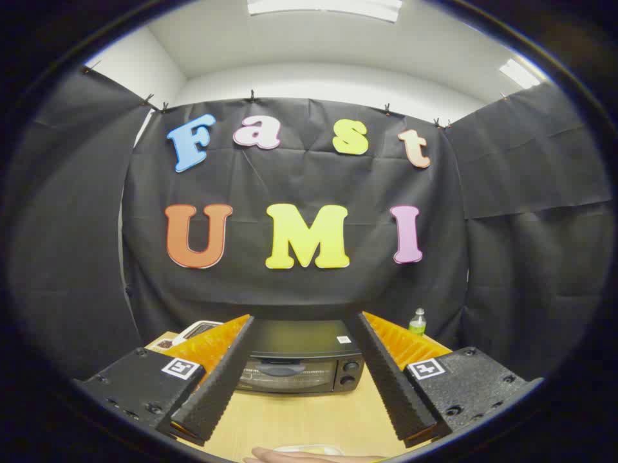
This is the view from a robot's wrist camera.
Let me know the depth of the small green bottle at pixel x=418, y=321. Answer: 58.5cm
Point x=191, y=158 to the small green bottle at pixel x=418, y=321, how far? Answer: 128.7cm
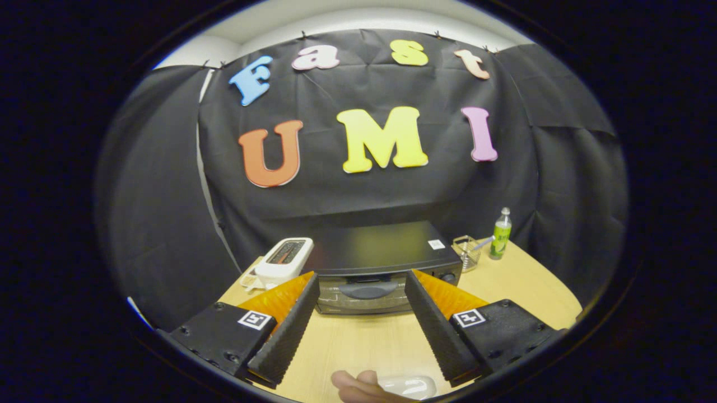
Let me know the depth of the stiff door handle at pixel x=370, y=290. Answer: 28.5cm
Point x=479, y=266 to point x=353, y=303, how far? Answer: 39.7cm
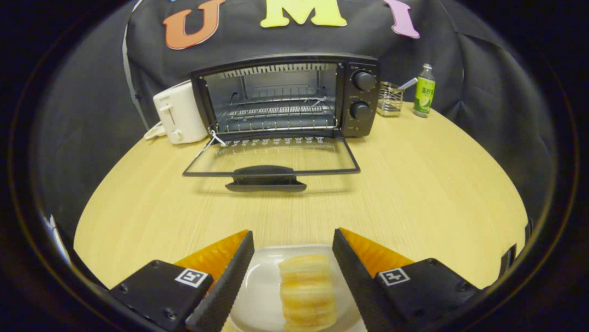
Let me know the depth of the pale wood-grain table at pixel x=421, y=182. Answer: 21.6cm
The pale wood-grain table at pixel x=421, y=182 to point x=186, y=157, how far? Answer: 42.3cm
